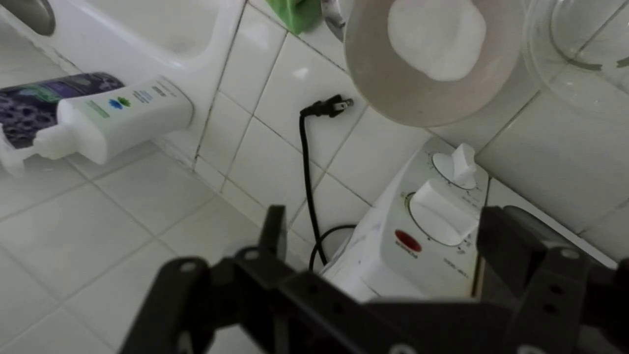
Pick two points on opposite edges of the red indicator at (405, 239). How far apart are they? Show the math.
Physical size: about 1.7 cm
Opposite edges: (395, 231), (420, 250)
Size in the image = sqrt((420 - 395)^2 + (250 - 231)^2) = 31 px
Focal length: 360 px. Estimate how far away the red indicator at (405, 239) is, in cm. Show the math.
Distance from the camera = focal length * physical size / size in the image = 360 * 1.7 / 31 = 19.7 cm
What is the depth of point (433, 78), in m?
0.312
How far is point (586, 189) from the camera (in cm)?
30.8
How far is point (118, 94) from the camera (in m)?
0.414
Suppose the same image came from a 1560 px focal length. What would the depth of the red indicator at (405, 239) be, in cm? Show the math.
Distance from the camera = focal length * physical size / size in the image = 1560 * 1.7 / 31 = 85.5 cm
